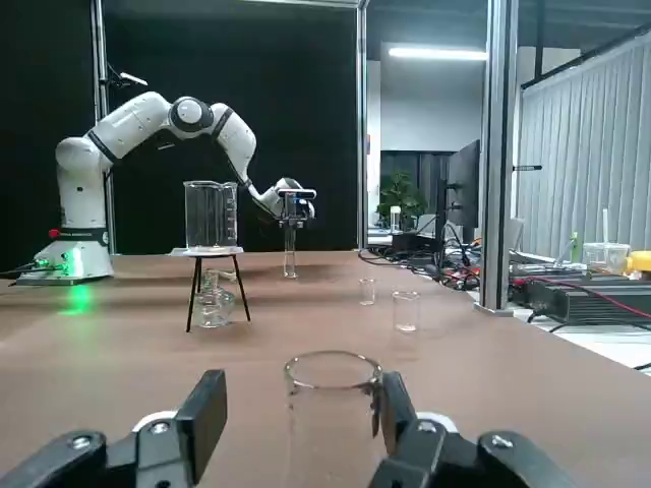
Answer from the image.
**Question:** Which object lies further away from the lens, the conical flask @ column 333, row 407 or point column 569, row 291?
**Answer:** It's point column 569, row 291.

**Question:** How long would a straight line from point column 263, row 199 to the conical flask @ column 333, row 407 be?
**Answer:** ~1.053 m

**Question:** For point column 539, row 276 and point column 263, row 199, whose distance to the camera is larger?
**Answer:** I'd go with point column 263, row 199.

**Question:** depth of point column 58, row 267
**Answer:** Close to 1.057 m.

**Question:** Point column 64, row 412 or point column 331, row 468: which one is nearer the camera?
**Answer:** Looks like point column 331, row 468.

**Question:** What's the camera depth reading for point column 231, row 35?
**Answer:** It's about 1.762 m away.

